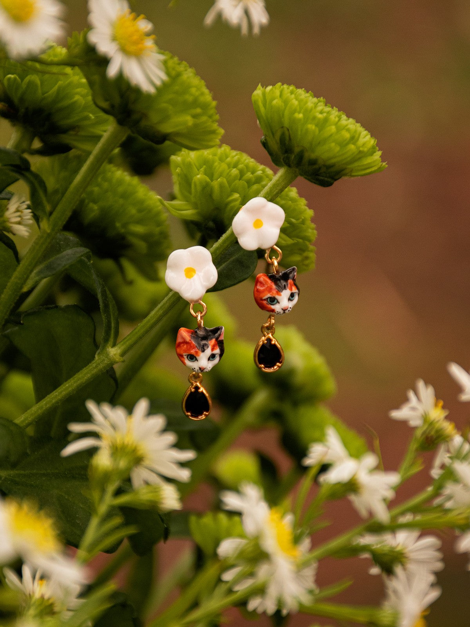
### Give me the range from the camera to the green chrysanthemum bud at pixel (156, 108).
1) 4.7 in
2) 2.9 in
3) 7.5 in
3)

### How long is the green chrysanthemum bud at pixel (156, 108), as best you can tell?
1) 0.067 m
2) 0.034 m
2)

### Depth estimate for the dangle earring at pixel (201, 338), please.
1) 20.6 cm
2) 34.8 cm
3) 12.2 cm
1)

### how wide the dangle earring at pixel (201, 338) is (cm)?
0.9 cm.

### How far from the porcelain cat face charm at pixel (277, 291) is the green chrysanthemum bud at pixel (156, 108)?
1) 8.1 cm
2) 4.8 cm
2)

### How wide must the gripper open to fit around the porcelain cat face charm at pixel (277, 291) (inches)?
0.4 in.

